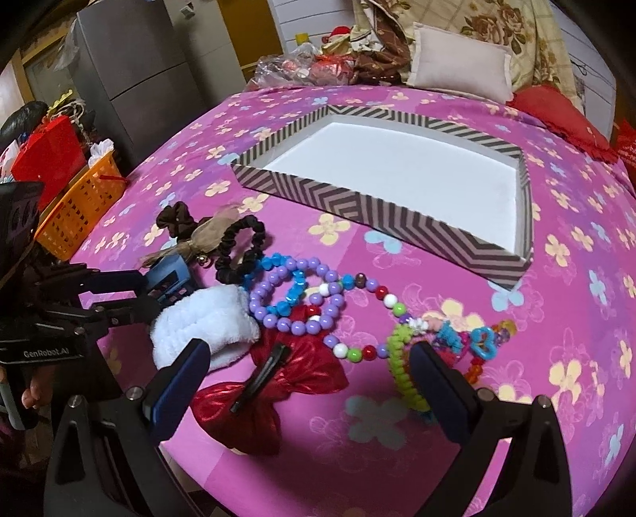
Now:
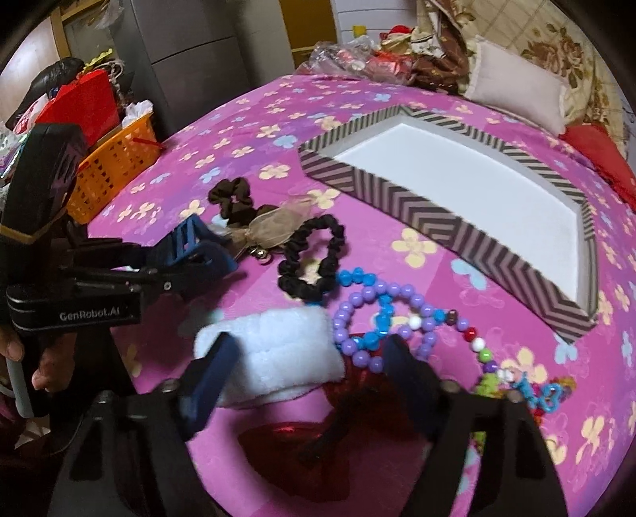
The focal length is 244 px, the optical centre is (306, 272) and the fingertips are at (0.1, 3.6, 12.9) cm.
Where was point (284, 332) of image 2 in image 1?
[204, 305]
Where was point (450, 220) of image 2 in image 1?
[351, 197]
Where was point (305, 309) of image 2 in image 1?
[221, 287]
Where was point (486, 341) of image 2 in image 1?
[401, 296]
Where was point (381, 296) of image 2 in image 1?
[293, 272]
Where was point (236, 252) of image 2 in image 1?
[184, 259]
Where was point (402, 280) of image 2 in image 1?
[316, 257]
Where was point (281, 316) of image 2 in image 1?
[202, 294]
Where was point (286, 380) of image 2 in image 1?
[209, 343]
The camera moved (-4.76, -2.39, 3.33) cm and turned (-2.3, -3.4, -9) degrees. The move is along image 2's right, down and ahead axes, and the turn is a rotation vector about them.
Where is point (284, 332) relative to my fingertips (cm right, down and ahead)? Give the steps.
In image 1: (204, 305)
Lens distortion: too large to triangulate
Depth by eye ≈ 11.8 cm
Right of the camera = (x − centre x) × depth ÷ focal length = (284 − 306) × 11.8 ÷ 244 = -1.1 cm
Down from the camera = (y − centre y) × depth ÷ focal length = (332 − 272) × 11.8 ÷ 244 = 2.9 cm
Offset = (right, down, depth) − fingertips = (-1.1, 2.9, 11.8) − (0.1, 3.6, 12.9) = (-1.2, -0.7, -1.1) cm
Between the fingers? yes
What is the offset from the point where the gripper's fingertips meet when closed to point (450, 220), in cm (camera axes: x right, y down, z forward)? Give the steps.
In image 1: (351, 197)
Lens distortion: too large to triangulate
Depth by eye ≈ 15.3 cm
Right of the camera ≈ 10.6 cm
Down from the camera ≈ -3.8 cm
Offset = (right, down, depth) − fingertips = (10.6, -3.8, 15.3) − (0.1, 3.6, 12.9) = (10.5, -7.4, 2.4) cm
Between the fingers? no
